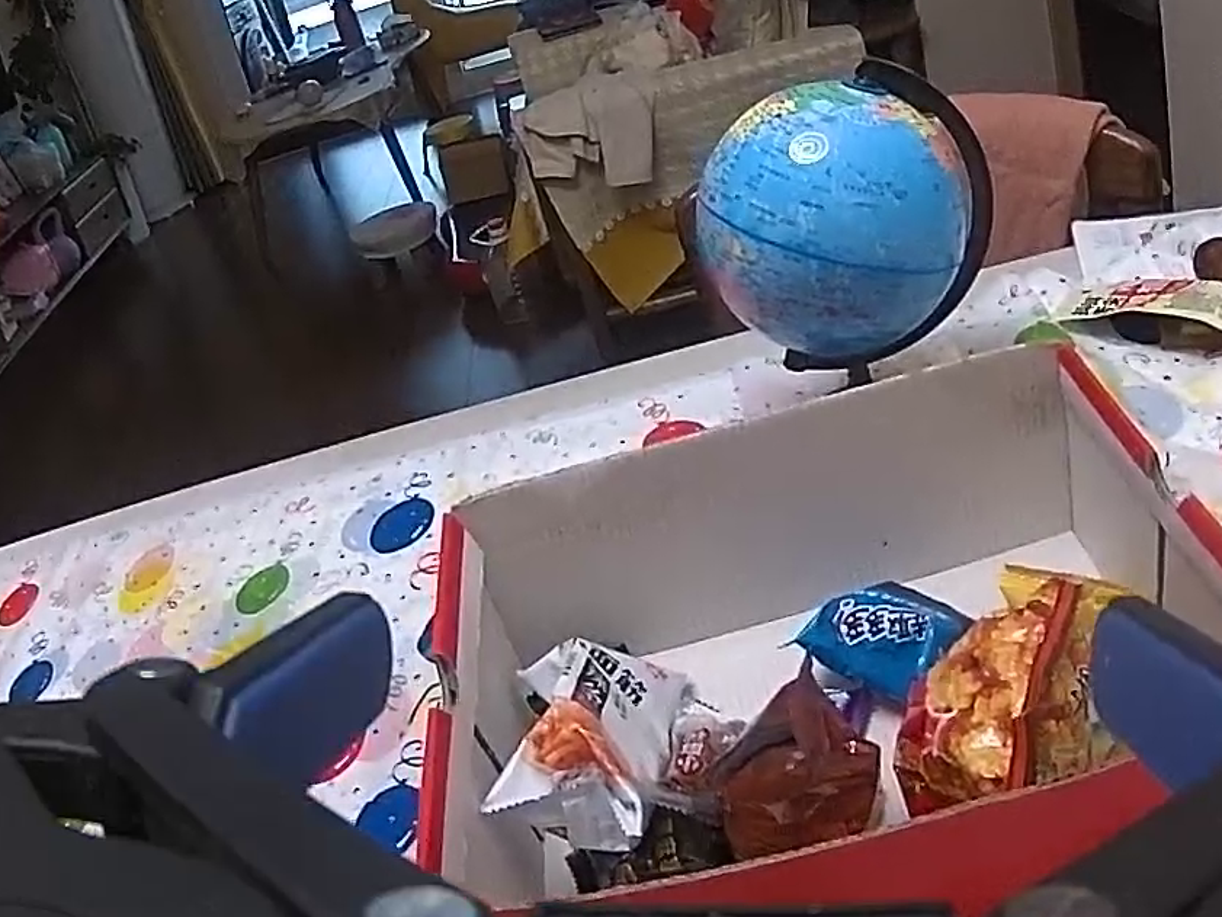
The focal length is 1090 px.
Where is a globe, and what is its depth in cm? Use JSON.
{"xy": [836, 236], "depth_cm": 49.3}
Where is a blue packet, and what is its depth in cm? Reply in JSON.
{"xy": [887, 628], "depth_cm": 42.8}
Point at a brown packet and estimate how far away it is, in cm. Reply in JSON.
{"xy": [799, 781], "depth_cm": 31.3}
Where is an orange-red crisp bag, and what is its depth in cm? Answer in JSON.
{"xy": [1003, 715], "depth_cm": 33.4}
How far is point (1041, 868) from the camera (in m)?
0.28
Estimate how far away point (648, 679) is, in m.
0.44
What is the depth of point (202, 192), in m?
4.54
